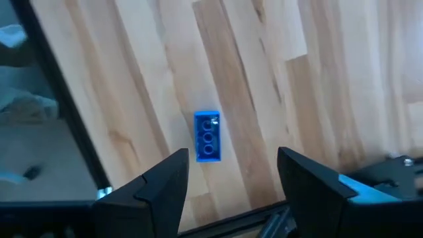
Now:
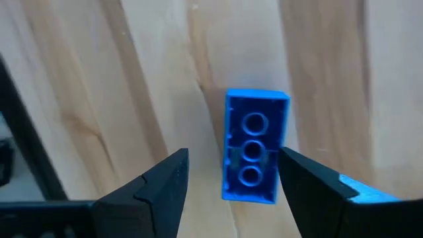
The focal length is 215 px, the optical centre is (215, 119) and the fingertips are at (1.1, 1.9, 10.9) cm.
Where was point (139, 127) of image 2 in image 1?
[152, 135]
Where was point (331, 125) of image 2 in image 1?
[242, 123]
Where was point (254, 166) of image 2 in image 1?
[209, 144]
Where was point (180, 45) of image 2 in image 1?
[171, 94]
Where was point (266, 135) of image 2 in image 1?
[212, 129]
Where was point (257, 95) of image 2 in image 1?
[207, 113]
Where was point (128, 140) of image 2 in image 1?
[146, 142]
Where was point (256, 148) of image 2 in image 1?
[209, 136]
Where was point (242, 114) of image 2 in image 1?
[201, 121]
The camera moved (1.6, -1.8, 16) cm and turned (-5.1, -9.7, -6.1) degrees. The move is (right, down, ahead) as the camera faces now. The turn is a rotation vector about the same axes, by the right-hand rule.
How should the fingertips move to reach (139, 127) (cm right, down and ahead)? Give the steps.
Match in image 1: (152, 135)
Lens distortion: small
Without the rotation = (152, 135) rotated by (5.1, 9.7, 6.1) degrees = (190, 111)
Disparity in x = 190 - 139 = 51 px
Pixels from centre = 190 - 215 = -25 px
Depth = (focal length * move right - pixels from centre * move ahead) / disparity = (215 * 1.6 - (-25) * 16) / 51 = (344 - (-400)) / 51 = 744 / 51 = 14.6 cm
Right of the camera = (x - centre x) * depth / focal length = (139 - 215) * 14.6 / 215 = -5.2 cm
Down from the camera = (y - centre y) * depth / focal length = (127 - 119) * 14.6 / 215 = 0.5 cm
Offset = (right, down, depth) - fingertips = (-5.2, 0.5, 14.6) - (1.1, 1.9, 10.9) = (-6.3, -1.4, 3.7) cm
Between the fingers? no
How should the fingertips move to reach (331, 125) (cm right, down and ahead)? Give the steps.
Match in image 1: (242, 123)
Lens distortion: small
Without the rotation = (242, 123) rotated by (5.1, 9.7, 6.1) degrees = (281, 109)
Disparity in x = 281 - 331 = -50 px
Pixels from centre = 281 - 215 = 66 px
Depth = (focal length * move right - pixels from centre * move ahead) / disparity = (215 * 1.6 - 66 * 16) / (-50) = (344 - 1056) / (-50) = -712 / (-50) = 14.2 cm
Right of the camera = (x - centre x) * depth / focal length = (331 - 215) * 14.2 / 215 = 7.7 cm
Down from the camera = (y - centre y) * depth / focal length = (125 - 119) * 14.2 / 215 = 0.4 cm
Offset = (right, down, depth) - fingertips = (7.7, 0.4, 14.2) - (1.1, 1.9, 10.9) = (6.6, -1.5, 3.3) cm
Between the fingers? no
